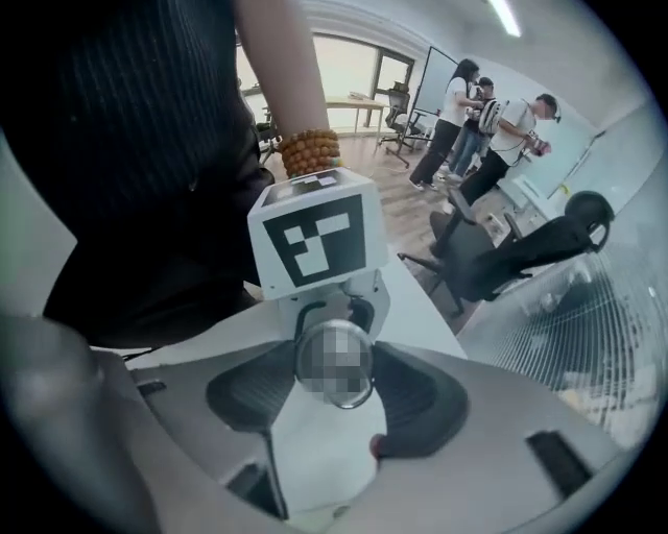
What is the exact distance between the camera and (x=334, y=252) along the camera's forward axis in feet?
0.307

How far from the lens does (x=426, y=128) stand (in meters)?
2.139

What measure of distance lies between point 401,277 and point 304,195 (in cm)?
26.2

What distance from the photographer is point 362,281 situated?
118 millimetres

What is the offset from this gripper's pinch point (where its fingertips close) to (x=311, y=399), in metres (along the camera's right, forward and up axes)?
(-0.025, 0.078, -0.143)

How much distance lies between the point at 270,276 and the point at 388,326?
0.714 ft

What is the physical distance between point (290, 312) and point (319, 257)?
8.3 centimetres

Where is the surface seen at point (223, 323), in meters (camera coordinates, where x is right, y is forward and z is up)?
(-0.186, 0.226, -0.101)

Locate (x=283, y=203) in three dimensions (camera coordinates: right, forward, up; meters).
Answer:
(-0.024, 0.071, 0.029)

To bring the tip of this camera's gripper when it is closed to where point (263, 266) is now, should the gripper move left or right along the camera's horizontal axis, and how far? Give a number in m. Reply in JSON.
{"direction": "left", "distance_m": 0.035}

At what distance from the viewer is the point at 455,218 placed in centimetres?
63.5

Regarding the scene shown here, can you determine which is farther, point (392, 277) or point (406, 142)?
point (406, 142)

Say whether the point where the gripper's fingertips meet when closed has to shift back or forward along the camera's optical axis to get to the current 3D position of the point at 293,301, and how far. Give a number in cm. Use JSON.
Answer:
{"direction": "forward", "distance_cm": 3.8}

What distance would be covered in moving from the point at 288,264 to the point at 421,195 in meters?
2.219

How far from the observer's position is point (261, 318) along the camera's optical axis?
0.782ft

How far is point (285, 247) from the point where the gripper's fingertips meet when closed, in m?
0.069

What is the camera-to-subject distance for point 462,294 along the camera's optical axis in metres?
0.737

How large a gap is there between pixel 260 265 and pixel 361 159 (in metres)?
2.645

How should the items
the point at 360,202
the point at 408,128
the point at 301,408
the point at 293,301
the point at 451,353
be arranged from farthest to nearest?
1. the point at 408,128
2. the point at 451,353
3. the point at 301,408
4. the point at 293,301
5. the point at 360,202

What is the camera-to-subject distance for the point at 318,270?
100mm

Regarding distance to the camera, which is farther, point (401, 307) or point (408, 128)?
point (408, 128)

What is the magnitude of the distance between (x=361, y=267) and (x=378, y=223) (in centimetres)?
3.2

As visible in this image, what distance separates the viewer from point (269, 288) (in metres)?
0.101

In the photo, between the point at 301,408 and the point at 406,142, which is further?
the point at 406,142

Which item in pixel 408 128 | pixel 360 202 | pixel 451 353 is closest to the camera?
pixel 360 202

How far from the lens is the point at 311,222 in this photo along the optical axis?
79 millimetres

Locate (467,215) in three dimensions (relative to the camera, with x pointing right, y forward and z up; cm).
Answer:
(58.9, 55.8, 21.8)
